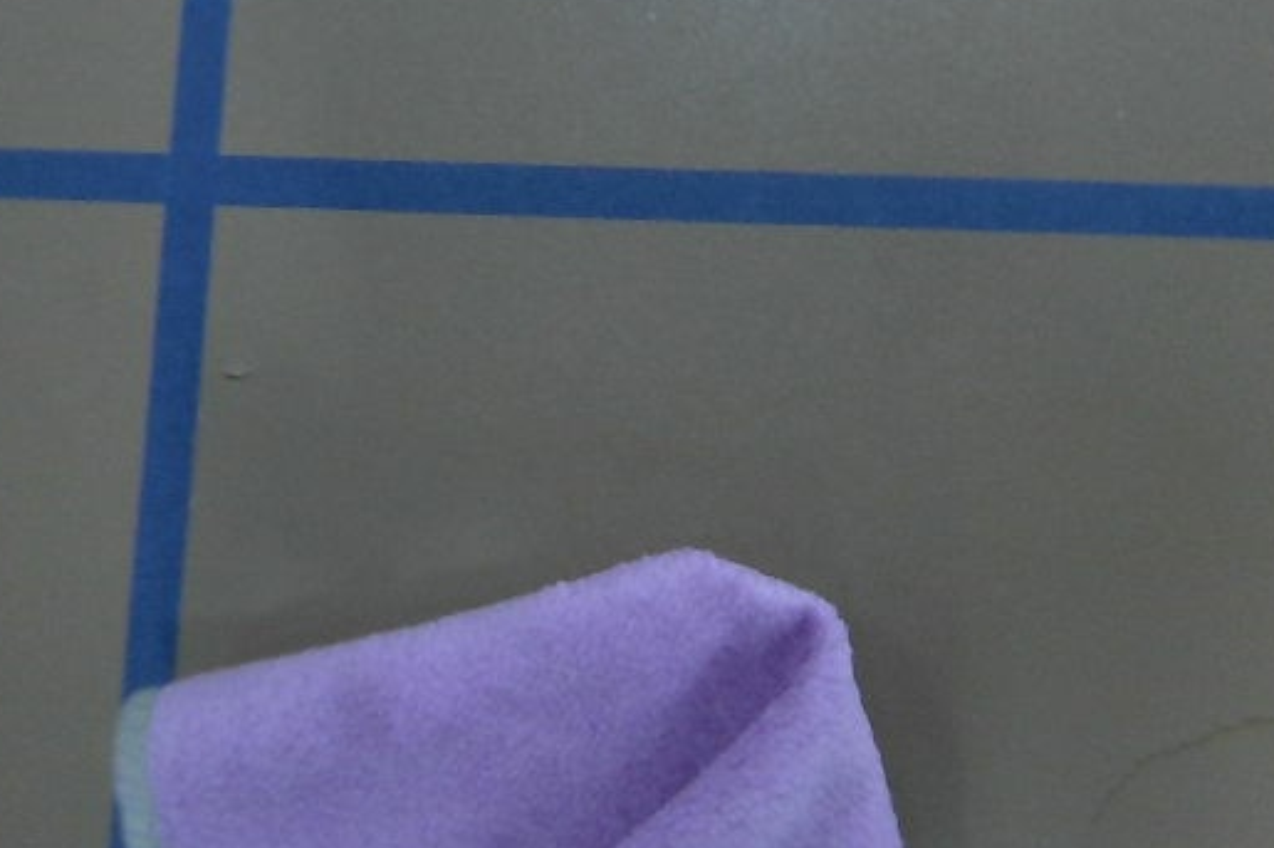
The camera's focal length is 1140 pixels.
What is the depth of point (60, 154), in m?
0.224
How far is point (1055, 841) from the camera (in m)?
0.206
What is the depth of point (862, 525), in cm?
21.2
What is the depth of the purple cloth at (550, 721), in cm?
18.8
